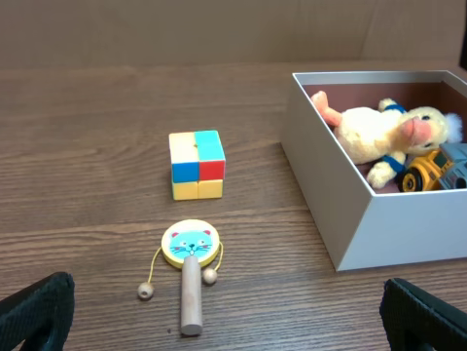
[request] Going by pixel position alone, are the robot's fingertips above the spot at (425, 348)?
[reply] Yes.
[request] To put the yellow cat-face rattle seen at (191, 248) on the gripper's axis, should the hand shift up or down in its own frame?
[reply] The gripper should go down.
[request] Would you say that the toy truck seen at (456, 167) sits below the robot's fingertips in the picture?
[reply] No.
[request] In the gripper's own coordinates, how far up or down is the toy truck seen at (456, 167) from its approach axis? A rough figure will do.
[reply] Shift 4 centimeters down.
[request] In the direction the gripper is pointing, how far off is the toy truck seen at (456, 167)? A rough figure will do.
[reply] Looks like 18 centimeters.
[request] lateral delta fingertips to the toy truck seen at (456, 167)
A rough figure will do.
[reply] Something like 20 centimeters right.
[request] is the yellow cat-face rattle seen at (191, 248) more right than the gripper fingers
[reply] no
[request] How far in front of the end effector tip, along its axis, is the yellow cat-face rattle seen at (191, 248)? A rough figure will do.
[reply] Roughly 14 centimeters ahead of the tips.
